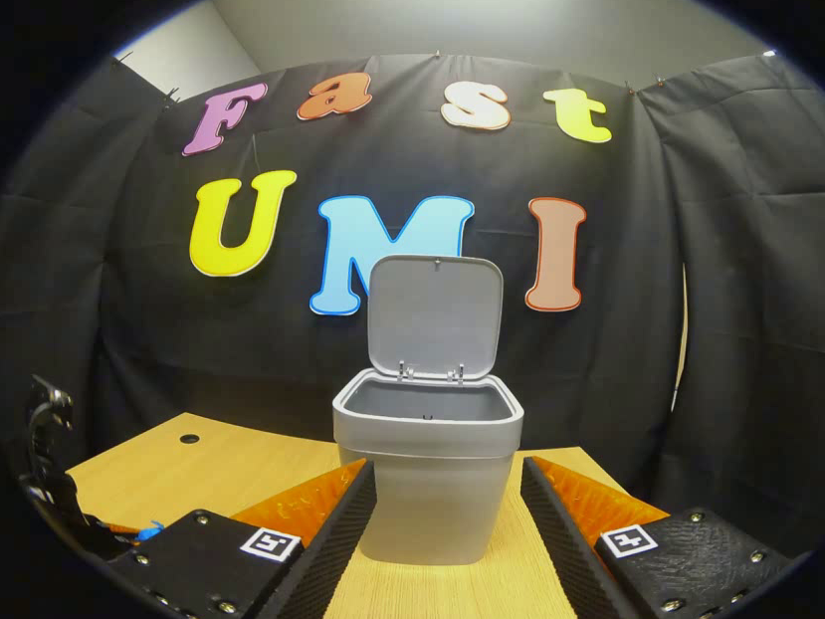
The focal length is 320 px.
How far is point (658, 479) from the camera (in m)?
0.631
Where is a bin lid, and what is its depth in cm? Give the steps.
Location: (432, 293)
Edges: (368, 314), (499, 320)
Size in the image = √((499 - 368)² + (320 - 314)²) = 131 px
Actual size ≈ 19.1 cm
Distance = focal length · actual size / size in the image = 320 · 19.1 / 131 = 46.7 cm
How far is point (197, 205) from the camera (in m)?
0.572
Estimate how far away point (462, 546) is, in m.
0.315
